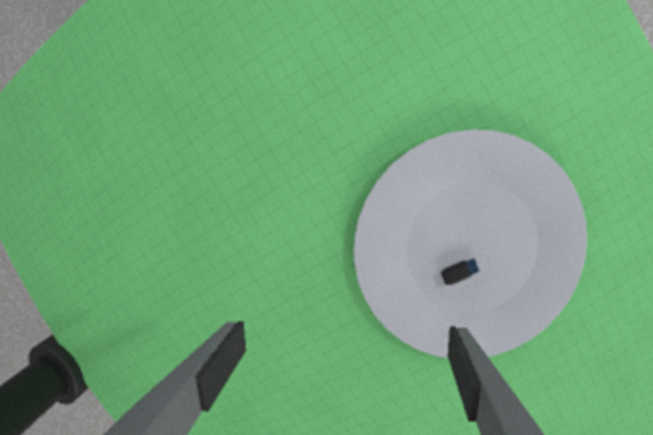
(1) How far in front of the tool tip does the plate at (466, 219) sit along the gripper's pointing direction, ignoring sideways offset? [cm]
Solution: ~26.6 centimetres.
(2) Q: in the gripper's frame, how should the end effector translate to align with pixel (601, 206)? [cm]
Solution: Right: 23.3 centimetres / up: 0.7 centimetres.
(3) Measure how far the plug at (460, 271) is from the gripper's fingertips. [cm]
Solution: ~27.7 centimetres.
(4) Would moving the gripper 50 centimetres in its pointing direction leave it still before pixel (601, 206)?
Solution: No.
(5) Looking at the image, how far left or right of the fingertips is the plate at (466, 219)? [cm]
Solution: Right: 9.3 centimetres.
